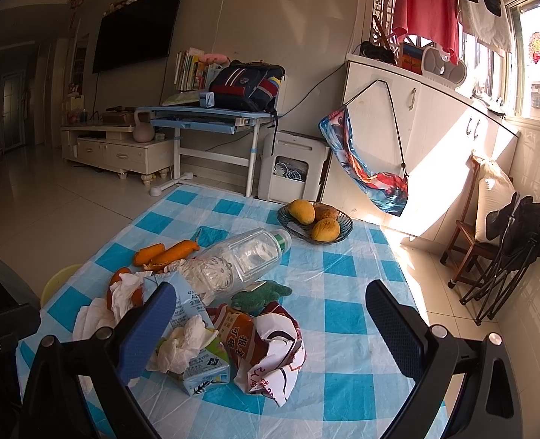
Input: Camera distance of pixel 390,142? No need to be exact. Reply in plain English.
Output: Pixel 390,142 appears at a camera distance of 1.05 m.
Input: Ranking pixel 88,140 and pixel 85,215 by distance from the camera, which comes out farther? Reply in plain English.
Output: Between pixel 88,140 and pixel 85,215, the greater distance from the camera belongs to pixel 88,140.
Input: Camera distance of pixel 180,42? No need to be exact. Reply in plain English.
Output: Pixel 180,42 is at a depth of 1.32 m.
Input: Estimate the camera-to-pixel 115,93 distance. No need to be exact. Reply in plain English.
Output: Looking through the camera, pixel 115,93 is about 1.67 m away.
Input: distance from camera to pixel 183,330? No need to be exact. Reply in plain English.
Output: Measured from the camera, pixel 183,330 is 0.18 m away.
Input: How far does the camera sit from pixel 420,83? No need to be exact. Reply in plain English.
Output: Seen from the camera, pixel 420,83 lies at a depth of 0.86 m.
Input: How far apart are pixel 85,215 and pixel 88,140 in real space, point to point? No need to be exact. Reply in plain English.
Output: Measured in 3D, the distance from pixel 85,215 to pixel 88,140 is 0.99 m.
